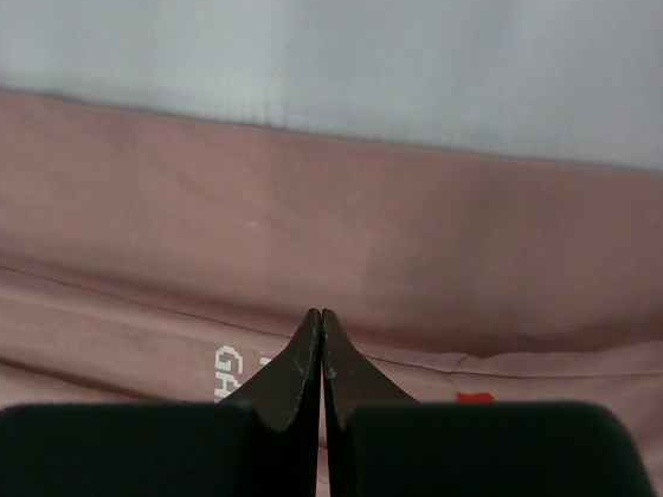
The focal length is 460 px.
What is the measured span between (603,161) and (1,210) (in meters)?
0.246

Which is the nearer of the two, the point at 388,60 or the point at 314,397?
the point at 314,397

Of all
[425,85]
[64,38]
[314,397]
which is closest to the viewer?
[314,397]

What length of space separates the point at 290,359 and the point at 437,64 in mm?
111

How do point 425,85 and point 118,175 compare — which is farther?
point 118,175

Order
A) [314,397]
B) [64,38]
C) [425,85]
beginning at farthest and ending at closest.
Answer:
[64,38], [425,85], [314,397]

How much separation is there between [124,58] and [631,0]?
175 millimetres

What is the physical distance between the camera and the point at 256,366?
0.198m

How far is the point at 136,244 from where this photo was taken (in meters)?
0.196

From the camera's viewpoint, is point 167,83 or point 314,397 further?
point 167,83

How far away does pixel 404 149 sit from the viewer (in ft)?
0.540

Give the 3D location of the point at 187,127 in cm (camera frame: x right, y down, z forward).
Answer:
(-5.6, -4.7, 17.9)

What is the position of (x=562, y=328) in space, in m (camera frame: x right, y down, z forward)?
(0.084, 0.029, 0.168)

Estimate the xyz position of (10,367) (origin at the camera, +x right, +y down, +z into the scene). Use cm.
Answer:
(-16.2, 6.0, 22.8)

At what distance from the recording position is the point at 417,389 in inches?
7.19

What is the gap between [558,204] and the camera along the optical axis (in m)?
0.158

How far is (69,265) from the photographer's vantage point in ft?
0.677

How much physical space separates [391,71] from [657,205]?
0.324 feet

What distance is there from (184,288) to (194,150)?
0.191 ft

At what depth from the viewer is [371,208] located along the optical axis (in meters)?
0.172

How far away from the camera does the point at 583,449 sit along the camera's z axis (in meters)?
0.032

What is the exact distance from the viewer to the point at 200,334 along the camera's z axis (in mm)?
200

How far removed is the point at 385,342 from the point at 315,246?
4.7 centimetres
